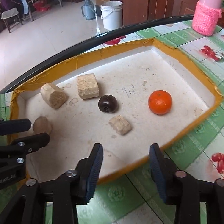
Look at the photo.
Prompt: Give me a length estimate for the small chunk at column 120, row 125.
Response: Approx. 1.1 in.

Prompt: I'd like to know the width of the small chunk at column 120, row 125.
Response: Approx. 0.8 in.

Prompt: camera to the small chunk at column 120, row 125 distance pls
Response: Approx. 6.8 in.

